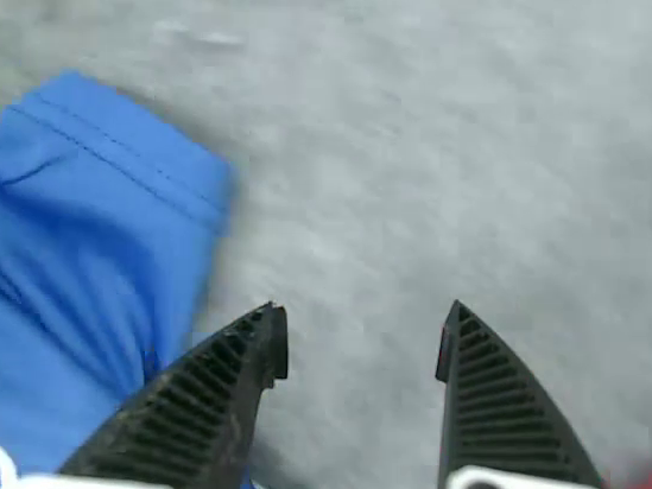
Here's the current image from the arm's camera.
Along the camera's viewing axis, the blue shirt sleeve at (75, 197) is 166 mm out.
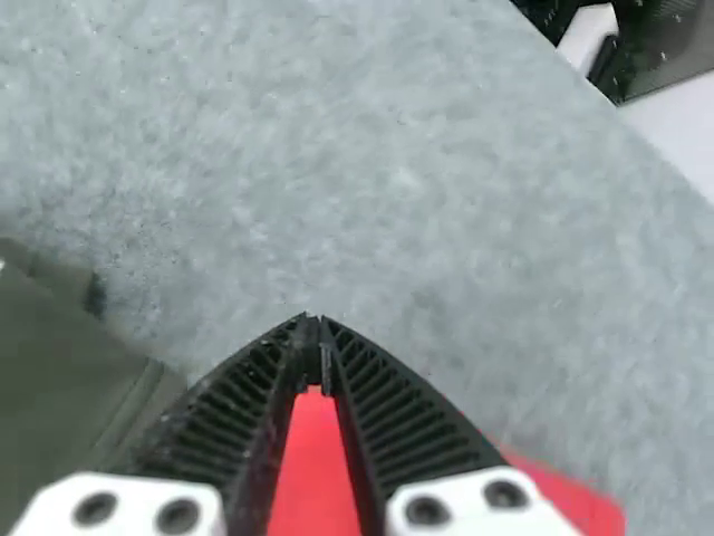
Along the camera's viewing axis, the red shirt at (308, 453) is 189 mm out.
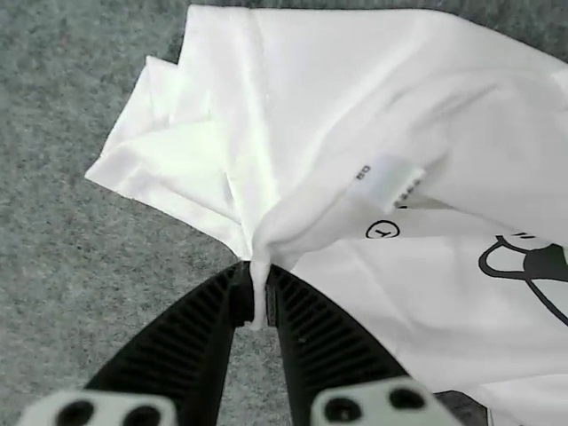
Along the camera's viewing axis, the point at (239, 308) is 119 mm out.
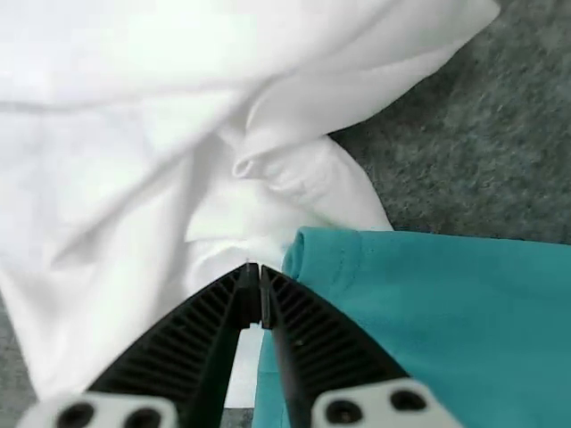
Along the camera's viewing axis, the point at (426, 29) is 130 mm out.
